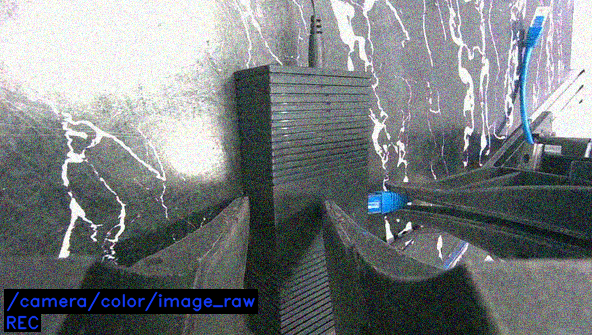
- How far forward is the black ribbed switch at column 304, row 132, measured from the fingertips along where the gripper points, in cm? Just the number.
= 1.9
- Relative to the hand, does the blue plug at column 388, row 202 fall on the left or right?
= right
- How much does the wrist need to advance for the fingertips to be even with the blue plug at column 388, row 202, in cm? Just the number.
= 2.4
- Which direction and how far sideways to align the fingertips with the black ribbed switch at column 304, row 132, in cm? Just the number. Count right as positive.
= +0.9
